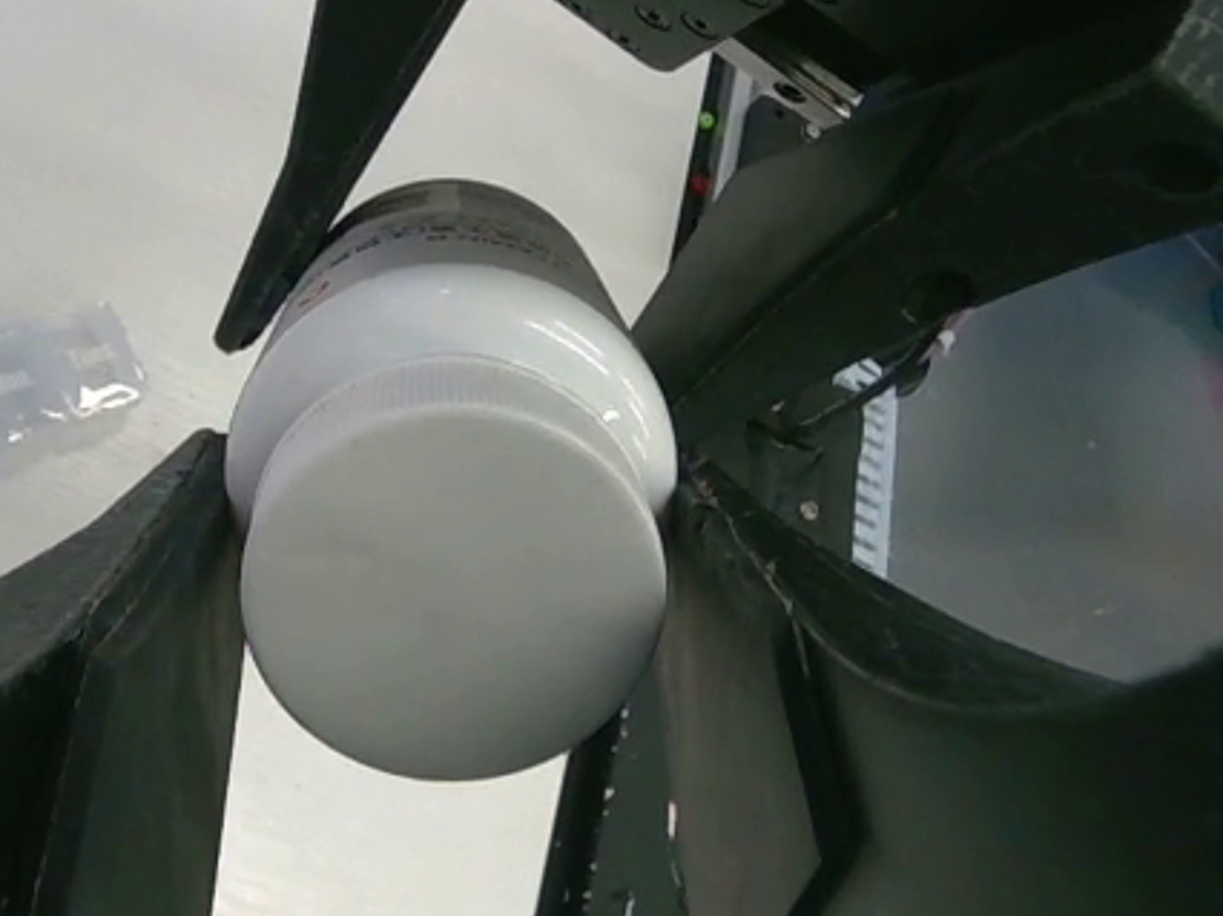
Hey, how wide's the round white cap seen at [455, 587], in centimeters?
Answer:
3.8 cm
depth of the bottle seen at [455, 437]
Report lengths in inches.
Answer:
3.9 in
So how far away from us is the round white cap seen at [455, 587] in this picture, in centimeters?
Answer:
10.3 cm
